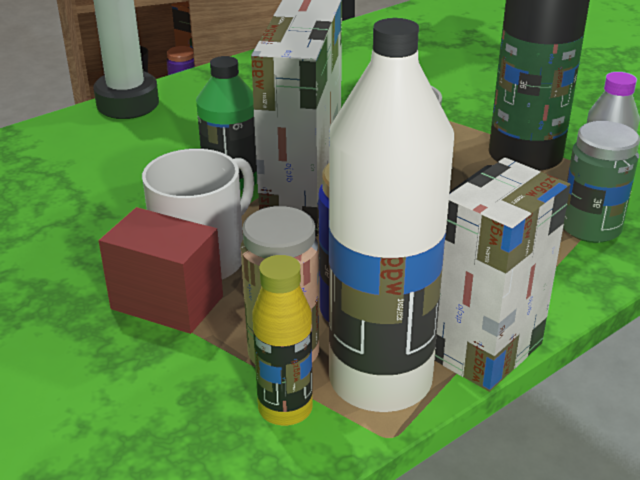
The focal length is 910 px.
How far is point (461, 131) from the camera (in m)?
1.134
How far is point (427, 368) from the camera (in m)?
0.740
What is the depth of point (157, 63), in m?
2.488
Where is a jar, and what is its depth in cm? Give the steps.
Pixel: (600, 180)
Opposite edges: (587, 241), (611, 122)
Apparent size = sqrt((611 - 587)^2 + (241 - 122)^2) = 121 px
Real size ≈ 12.2 cm
Distance = focal length * real size / apparent size = 910 * 12.2 / 121 = 91.8 cm
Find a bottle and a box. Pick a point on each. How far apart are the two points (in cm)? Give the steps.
Bottle: at (282, 343), depth ≈ 68.1 cm
Box: at (498, 270), depth ≈ 69.3 cm
Gap in the image plane ≈ 17.2 cm
Depth gap = 69.3 - 68.1 = 1.2 cm
Total distance = sqrt(gap in the image plane^2 + depth gap^2) = sqrt(17.2^2 + 1.2^2) = 17.2 cm
